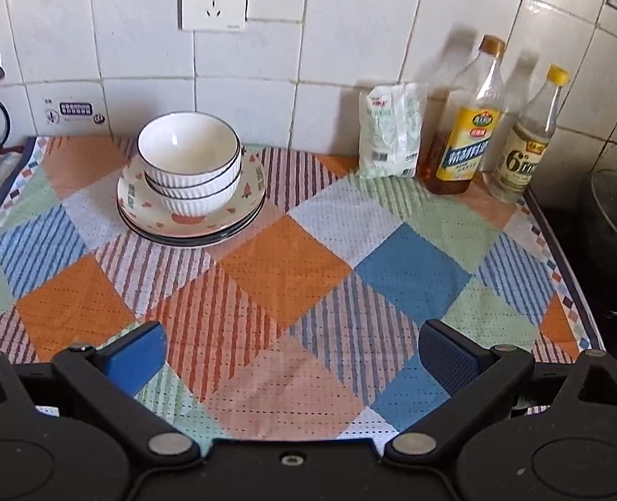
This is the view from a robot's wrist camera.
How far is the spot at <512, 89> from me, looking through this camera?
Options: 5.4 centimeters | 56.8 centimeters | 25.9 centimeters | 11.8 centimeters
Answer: 56.8 centimeters
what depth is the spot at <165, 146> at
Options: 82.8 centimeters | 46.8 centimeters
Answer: 46.8 centimeters
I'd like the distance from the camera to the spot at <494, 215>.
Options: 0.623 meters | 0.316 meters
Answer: 0.623 meters
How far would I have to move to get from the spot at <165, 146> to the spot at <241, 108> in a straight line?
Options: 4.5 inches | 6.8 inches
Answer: 6.8 inches
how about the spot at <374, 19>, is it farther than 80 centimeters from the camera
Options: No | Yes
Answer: No
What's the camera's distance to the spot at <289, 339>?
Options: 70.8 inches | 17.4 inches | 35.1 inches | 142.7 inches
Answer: 17.4 inches
